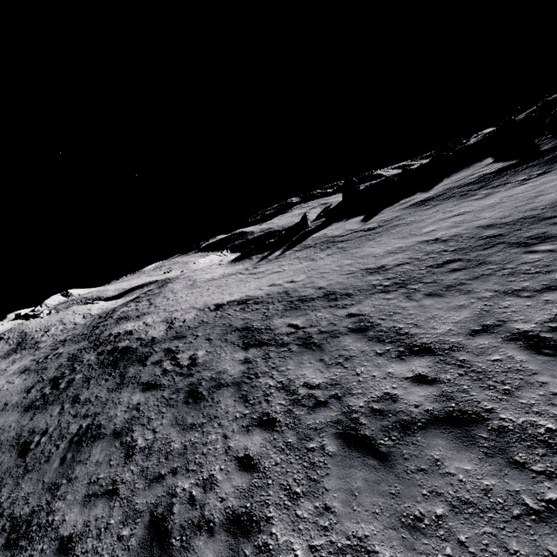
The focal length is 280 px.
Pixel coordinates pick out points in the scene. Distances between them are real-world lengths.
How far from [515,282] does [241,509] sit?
883cm

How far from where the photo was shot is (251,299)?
16688 millimetres

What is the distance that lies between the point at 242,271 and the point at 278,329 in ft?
57.7

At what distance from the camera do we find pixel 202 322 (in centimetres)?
1578

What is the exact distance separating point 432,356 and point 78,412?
12.6 metres

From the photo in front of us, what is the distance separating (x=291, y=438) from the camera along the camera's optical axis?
601cm

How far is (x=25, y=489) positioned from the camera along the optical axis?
7.90 metres

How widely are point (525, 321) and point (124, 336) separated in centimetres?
2006

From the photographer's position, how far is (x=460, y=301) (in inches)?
318

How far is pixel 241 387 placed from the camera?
846 centimetres

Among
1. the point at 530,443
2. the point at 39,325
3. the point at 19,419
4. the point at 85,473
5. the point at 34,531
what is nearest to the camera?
the point at 530,443

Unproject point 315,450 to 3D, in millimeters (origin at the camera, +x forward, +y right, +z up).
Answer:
(5488, 729, -3387)

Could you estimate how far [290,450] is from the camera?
5.74 meters

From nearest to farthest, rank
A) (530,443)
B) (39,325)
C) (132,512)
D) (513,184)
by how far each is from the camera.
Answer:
(530,443)
(132,512)
(513,184)
(39,325)

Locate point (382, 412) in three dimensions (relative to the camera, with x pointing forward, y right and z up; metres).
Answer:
(5.59, 2.09, -2.68)

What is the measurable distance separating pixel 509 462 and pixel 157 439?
788cm

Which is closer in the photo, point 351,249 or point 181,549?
point 181,549

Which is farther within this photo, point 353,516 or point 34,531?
point 34,531

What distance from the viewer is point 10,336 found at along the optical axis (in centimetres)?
3484

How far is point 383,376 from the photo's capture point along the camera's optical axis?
6516 millimetres

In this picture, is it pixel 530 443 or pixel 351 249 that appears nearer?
pixel 530 443

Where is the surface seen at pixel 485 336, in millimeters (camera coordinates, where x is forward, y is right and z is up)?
(6375, 4731, -1325)

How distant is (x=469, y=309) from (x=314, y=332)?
15.3 ft
